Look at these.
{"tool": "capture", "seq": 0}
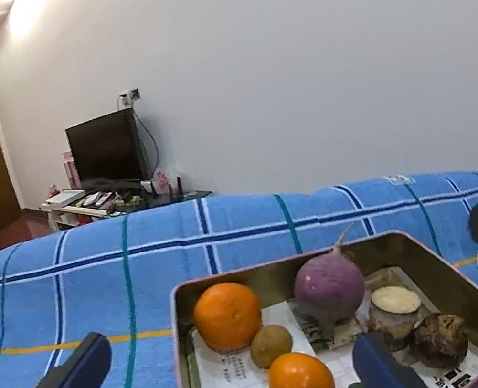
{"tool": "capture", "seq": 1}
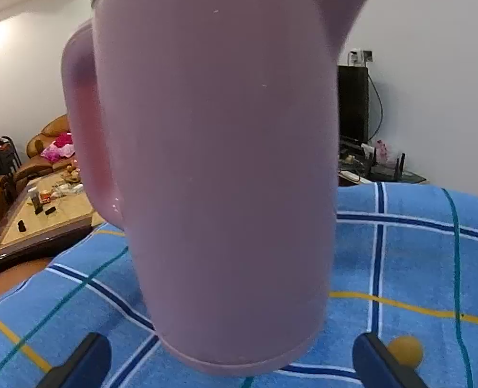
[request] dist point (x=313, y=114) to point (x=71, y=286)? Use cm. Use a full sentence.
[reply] Taking depth into account, point (x=313, y=114) and point (x=71, y=286) are 21.6 cm apart.
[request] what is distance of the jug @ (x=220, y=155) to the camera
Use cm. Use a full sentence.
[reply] The jug @ (x=220, y=155) sits 11.2 cm from the camera.
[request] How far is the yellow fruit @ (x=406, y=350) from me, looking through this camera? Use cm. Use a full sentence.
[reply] The yellow fruit @ (x=406, y=350) is at a depth of 14.0 cm.
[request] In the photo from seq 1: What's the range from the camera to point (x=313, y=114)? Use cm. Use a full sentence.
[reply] Point (x=313, y=114) sits 11.9 cm from the camera.
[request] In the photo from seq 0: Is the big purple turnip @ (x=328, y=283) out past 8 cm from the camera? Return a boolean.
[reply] True
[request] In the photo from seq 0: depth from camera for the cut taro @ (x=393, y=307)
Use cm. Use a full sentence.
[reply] The cut taro @ (x=393, y=307) is at a depth of 15.6 cm.
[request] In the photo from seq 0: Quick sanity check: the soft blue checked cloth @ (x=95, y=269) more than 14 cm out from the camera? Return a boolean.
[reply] True
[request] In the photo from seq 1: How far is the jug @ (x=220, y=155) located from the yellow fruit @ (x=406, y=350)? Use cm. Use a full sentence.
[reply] The yellow fruit @ (x=406, y=350) lies at a distance from the jug @ (x=220, y=155) of about 15.7 cm.
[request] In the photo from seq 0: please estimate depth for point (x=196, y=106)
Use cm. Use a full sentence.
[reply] The estimated depth of point (x=196, y=106) from the camera is 146.9 cm.
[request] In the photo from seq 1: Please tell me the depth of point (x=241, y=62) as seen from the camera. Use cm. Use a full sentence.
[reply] The picture puts point (x=241, y=62) at a depth of 9.9 cm.
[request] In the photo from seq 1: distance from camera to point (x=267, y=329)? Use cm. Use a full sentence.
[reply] Measured from the camera, point (x=267, y=329) is 14.7 cm away.
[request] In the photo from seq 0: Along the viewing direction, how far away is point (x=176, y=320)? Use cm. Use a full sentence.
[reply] Point (x=176, y=320) has a depth from the camera of 16.3 cm.
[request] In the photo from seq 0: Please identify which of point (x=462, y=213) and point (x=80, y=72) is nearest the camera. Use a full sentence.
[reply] Weighing point (x=462, y=213) against point (x=80, y=72) for camera distance, the nearer is point (x=462, y=213).
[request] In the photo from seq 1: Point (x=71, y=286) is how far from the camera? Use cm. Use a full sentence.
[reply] The range from the camera to point (x=71, y=286) is 20.3 cm.
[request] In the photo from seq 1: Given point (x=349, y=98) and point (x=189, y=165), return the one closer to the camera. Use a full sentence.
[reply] Between point (x=349, y=98) and point (x=189, y=165), the one more in the foreground is point (x=189, y=165).
